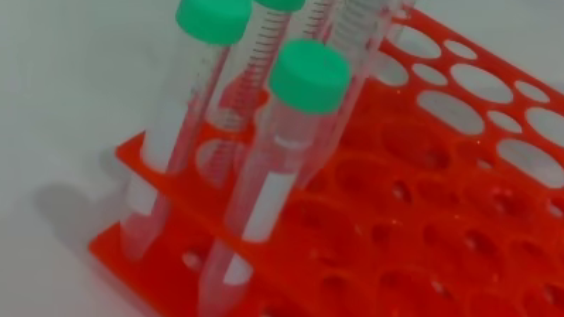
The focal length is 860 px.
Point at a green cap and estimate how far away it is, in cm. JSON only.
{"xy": [311, 75], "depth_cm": 22.1}
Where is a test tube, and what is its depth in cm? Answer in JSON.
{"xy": [214, 9], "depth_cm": 23.1}
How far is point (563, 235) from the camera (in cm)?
31.8
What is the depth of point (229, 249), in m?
0.256
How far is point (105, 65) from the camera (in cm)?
39.1
